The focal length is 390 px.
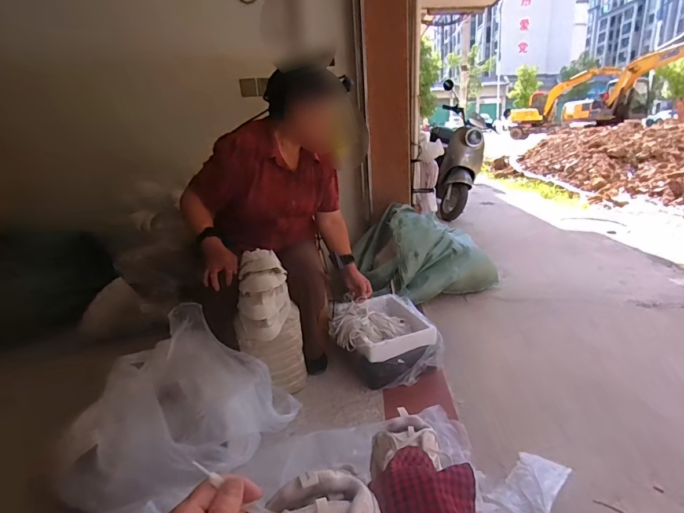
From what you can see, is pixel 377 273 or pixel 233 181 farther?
pixel 377 273

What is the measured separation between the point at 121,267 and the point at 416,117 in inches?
59.40

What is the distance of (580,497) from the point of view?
0.91m

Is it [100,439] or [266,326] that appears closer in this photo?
[100,439]

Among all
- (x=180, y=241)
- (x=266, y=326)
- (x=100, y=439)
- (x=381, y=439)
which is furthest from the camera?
(x=180, y=241)

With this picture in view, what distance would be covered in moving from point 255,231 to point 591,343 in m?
1.40

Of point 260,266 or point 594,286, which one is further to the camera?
point 594,286

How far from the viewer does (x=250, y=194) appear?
1.24 meters

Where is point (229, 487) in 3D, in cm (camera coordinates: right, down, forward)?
(-9.6, 20.0, 35.2)

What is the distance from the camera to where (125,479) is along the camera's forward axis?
0.86m

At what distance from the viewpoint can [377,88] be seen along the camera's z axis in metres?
1.86

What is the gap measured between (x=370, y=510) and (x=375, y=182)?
175.5 centimetres

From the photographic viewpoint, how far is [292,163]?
51.57 inches

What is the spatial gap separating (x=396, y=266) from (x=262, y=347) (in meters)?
0.78

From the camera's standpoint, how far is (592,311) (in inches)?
70.86

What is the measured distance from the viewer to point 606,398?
1.19 metres

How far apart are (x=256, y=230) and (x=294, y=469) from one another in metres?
0.69

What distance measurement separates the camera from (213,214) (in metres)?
1.27

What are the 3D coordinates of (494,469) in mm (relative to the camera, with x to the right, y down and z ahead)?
(387, 539, 963)

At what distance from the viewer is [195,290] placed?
1.72 metres

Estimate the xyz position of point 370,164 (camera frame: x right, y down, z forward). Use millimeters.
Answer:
(149, -467, 1963)

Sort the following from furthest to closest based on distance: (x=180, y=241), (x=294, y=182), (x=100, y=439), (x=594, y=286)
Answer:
(x=594, y=286) > (x=180, y=241) > (x=294, y=182) > (x=100, y=439)

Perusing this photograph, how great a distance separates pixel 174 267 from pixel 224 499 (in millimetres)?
1518
